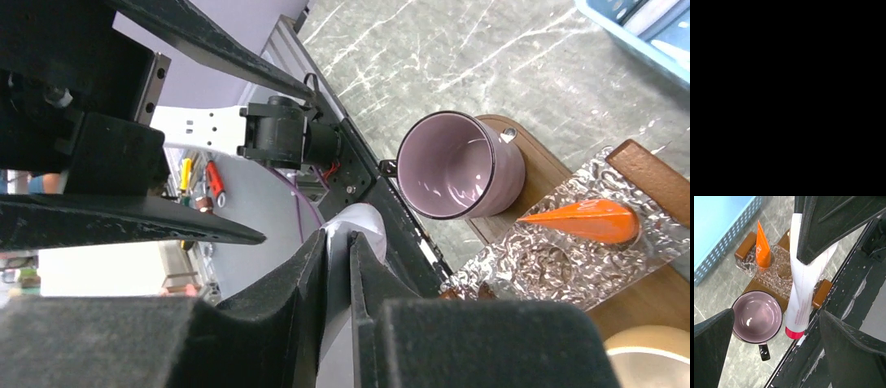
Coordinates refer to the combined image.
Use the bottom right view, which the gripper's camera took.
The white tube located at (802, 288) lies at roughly 16.9cm from the camera.
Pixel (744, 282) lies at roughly 40.5cm from the camera.
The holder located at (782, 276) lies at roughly 33.8cm from the camera.
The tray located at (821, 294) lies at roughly 33.6cm from the camera.
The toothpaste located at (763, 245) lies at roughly 26.5cm from the camera.
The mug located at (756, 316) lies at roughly 36.5cm from the camera.
